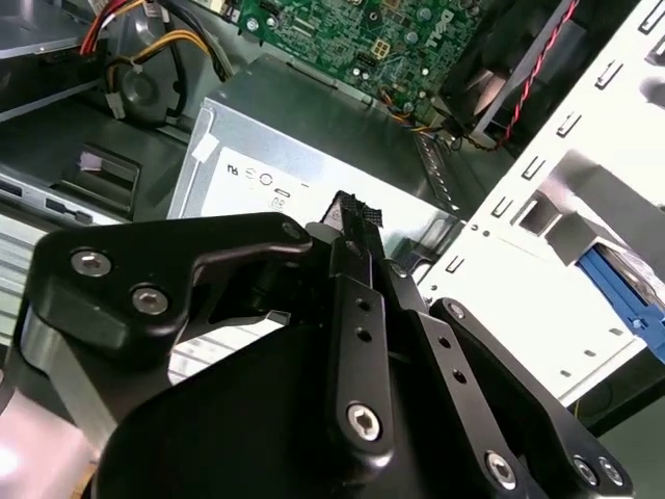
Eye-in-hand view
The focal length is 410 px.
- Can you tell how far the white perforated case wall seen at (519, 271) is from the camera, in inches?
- Looks like 16.6 inches.
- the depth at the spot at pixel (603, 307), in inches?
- Estimated at 17.4 inches.
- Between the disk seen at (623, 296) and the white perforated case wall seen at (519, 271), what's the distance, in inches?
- Roughly 4.7 inches in a straight line.
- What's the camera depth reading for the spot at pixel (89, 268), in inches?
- That's 2.8 inches.
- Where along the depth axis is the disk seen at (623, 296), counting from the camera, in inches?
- Somewhere near 12.1 inches.
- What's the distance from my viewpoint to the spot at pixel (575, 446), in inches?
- 3.2 inches, roughly.
